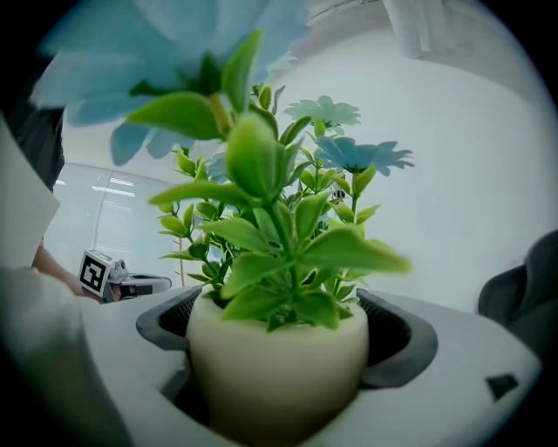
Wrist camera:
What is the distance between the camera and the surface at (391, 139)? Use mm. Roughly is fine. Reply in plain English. It's about 333 mm away.
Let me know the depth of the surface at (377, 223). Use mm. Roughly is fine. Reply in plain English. It's 362 mm away.
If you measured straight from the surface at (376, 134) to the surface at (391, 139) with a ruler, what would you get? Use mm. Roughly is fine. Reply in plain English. Looks like 60 mm.
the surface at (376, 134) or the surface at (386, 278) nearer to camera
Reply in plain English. Closer: the surface at (386, 278)
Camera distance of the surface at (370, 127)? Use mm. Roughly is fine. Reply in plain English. It's about 386 mm away.
